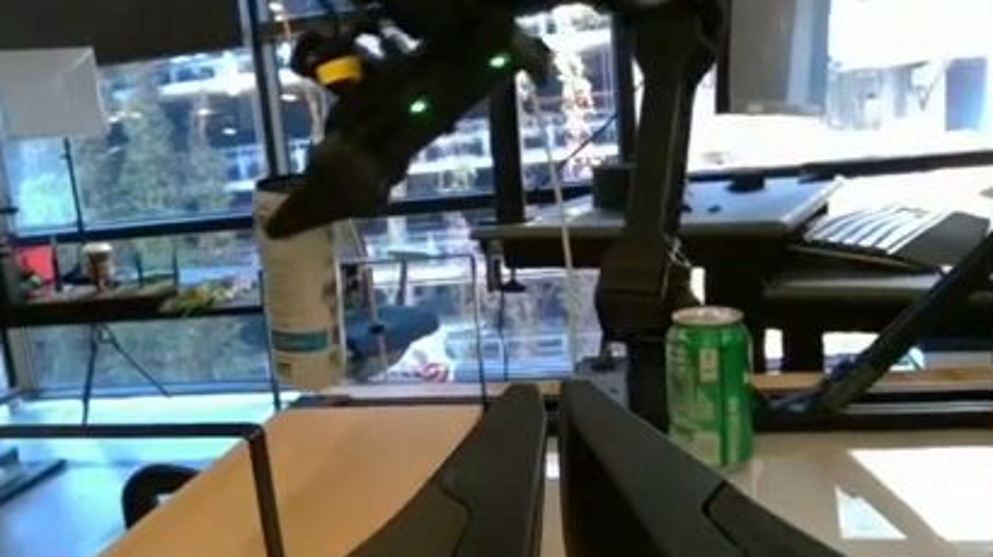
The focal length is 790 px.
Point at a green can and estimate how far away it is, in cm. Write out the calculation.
Location: (705, 337)
Opposite edges: (669, 388), (749, 388)
Size in pixels = 749 - 669 = 80 px
Real size ~ 6.0 cm
Depth = focal length * real size / size in pixels = 790 * 6.0 / 80 = 59.2 cm
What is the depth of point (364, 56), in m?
0.497
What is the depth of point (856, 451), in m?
0.627
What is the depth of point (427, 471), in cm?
55.8
